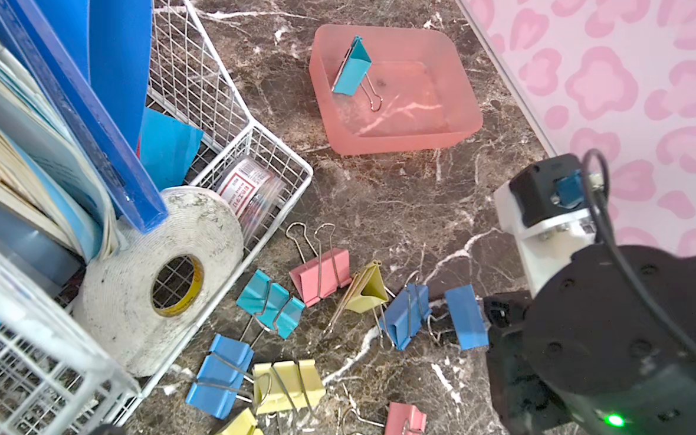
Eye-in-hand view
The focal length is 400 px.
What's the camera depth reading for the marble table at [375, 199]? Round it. 41 centimetres
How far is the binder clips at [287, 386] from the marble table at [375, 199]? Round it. 19 centimetres
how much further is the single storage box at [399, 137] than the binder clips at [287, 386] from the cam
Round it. 13 centimetres
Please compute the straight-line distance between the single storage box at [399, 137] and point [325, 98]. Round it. 9 centimetres
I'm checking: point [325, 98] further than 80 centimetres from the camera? No
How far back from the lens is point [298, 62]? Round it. 44 centimetres
